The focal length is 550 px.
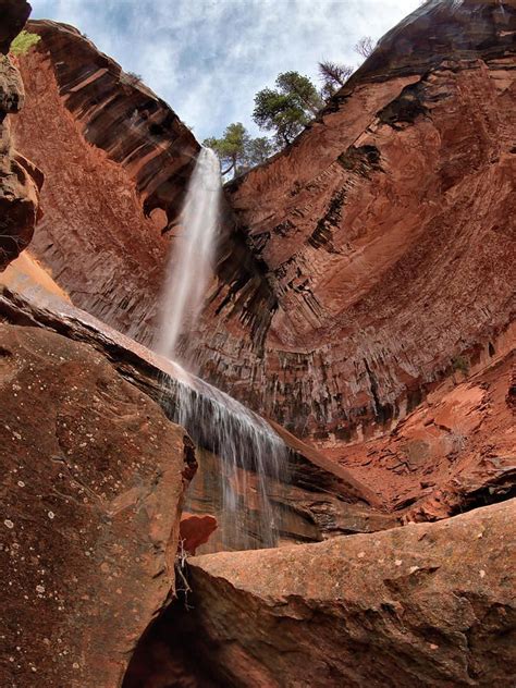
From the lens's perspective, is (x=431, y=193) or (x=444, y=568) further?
(x=431, y=193)

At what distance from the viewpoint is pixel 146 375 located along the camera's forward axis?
9023 mm

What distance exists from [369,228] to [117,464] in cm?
1468

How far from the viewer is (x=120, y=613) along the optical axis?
3480 mm

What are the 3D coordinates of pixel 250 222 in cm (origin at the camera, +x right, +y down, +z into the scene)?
(-25, -422, 1925)

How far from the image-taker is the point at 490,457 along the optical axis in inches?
378

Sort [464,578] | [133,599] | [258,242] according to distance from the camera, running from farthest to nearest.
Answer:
[258,242] → [133,599] → [464,578]

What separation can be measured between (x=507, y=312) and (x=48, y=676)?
14792 millimetres

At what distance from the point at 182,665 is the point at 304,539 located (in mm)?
5995

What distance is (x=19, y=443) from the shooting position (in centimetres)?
363

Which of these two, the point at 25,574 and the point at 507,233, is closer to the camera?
the point at 25,574

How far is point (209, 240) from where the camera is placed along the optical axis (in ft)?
59.7

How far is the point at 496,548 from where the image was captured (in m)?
3.01

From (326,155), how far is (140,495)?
1574 cm

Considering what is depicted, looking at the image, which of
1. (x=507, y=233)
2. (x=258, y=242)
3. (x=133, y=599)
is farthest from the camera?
(x=258, y=242)

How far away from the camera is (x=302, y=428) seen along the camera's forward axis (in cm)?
1730

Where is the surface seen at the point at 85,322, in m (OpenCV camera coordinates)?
(-2.66, -0.33, 8.54)

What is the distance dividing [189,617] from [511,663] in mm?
2364

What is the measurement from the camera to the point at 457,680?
9.72ft

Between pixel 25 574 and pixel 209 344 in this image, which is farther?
pixel 209 344

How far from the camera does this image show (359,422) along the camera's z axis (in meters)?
16.9

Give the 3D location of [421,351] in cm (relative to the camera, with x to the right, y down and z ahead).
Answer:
(495, 21, 1672)

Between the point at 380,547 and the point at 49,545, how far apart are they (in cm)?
205
